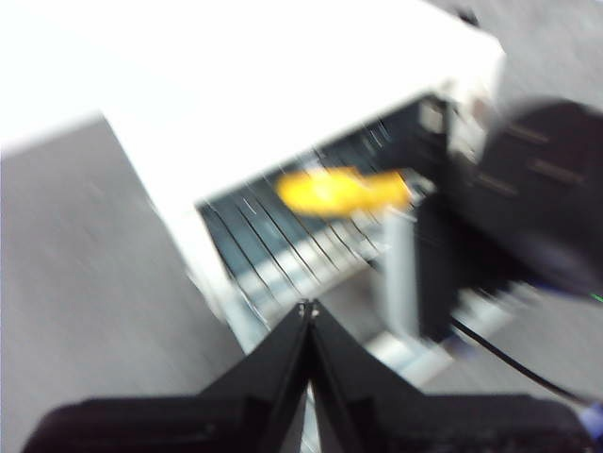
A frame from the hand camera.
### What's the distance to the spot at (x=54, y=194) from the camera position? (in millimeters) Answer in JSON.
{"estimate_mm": 634}

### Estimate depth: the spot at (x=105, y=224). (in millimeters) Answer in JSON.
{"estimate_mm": 587}

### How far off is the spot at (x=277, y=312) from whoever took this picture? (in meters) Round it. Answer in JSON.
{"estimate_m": 0.48}

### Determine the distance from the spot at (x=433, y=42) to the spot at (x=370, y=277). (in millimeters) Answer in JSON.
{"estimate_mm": 255}

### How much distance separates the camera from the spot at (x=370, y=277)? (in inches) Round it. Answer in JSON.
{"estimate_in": 20}

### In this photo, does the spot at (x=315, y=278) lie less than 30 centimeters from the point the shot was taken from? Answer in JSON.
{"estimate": false}

